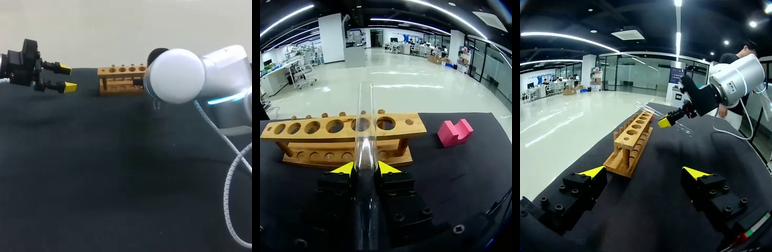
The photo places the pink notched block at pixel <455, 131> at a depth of 18.9 centimetres.
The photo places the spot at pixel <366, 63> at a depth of 336.5 centimetres.
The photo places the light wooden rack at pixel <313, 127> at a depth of 12.2 centimetres.
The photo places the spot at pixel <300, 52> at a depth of 249.1 centimetres.
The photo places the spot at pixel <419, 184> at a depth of 15.3 centimetres.
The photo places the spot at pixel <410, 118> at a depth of 13.6 centimetres.
